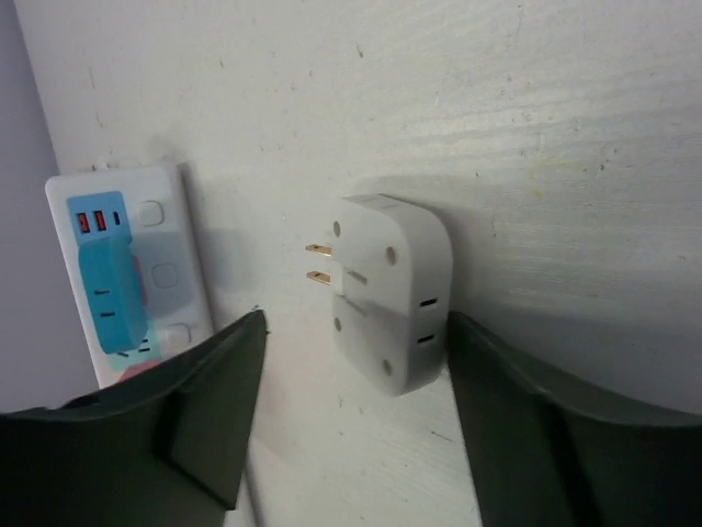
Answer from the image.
Input: Which of the two gets the smaller horizontal pixel coordinate, the blue plug or the white adapter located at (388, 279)?
Output: the blue plug
Input: To slide the blue plug toward the centre of the photo, which side of it should you push on, left or right?
Output: left
Input: In the OpenGL convention, where the camera looks down the negative z axis, which object has the more negative z value, the white adapter or the blue plug?
Output: the blue plug
Input: Of the blue plug and the white adapter, is the blue plug the one that isn't nearer the camera?
Output: yes
